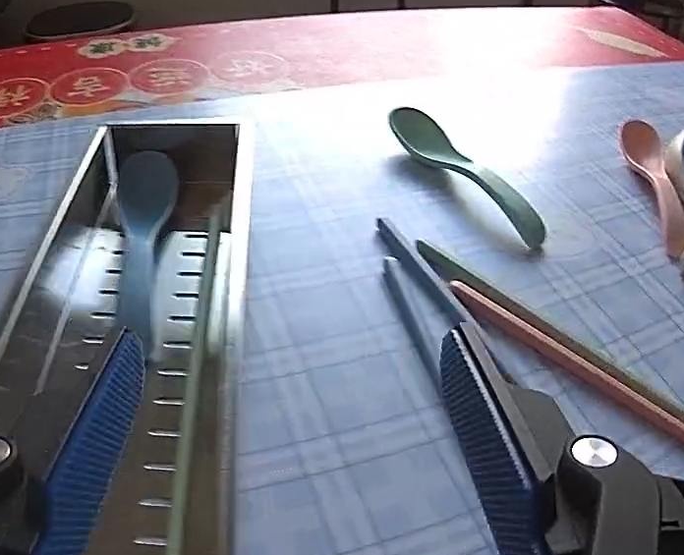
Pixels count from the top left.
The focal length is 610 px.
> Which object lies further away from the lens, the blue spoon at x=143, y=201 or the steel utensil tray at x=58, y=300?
The more distant is the blue spoon.
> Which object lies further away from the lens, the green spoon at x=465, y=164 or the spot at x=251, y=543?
The more distant is the green spoon at x=465, y=164.
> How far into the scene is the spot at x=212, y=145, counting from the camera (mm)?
Around 346 millimetres.
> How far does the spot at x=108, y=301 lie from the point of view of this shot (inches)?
10.9 inches or so.
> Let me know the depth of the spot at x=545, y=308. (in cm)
It's 29.4 centimetres away.
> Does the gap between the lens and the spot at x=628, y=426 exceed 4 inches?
yes
